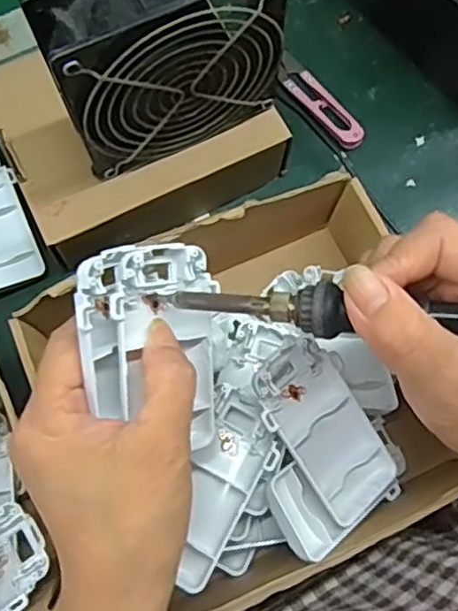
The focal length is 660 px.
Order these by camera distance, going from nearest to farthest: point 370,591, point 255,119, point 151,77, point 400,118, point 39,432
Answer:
point 39,432 < point 151,77 < point 370,591 < point 255,119 < point 400,118

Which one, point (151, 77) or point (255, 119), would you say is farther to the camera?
point (255, 119)

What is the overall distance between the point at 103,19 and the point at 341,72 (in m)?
0.236

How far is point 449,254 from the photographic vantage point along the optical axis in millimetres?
252

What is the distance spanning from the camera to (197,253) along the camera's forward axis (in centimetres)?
29.3

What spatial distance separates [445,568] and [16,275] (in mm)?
296

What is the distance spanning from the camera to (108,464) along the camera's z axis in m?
0.261

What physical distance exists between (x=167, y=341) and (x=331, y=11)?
0.334 meters

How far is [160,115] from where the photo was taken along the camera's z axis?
349mm

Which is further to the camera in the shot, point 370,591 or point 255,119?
point 255,119

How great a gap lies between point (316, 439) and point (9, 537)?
165mm

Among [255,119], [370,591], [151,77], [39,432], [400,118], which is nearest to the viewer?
[39,432]

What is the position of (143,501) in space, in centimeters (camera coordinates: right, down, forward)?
(-3.3, 7.5, 26.0)

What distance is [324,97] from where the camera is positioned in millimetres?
463

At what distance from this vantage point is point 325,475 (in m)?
0.347

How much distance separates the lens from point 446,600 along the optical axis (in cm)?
31.5

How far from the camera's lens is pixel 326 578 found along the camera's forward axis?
403 mm

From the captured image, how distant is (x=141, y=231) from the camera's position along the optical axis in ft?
1.371

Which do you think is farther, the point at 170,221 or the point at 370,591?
the point at 170,221

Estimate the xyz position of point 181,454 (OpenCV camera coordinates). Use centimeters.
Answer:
(-1.9, 5.9, 27.0)

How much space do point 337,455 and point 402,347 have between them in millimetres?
123

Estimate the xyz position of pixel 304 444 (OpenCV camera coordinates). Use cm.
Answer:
(3.9, 7.1, 34.4)

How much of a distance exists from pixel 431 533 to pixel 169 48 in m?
0.342
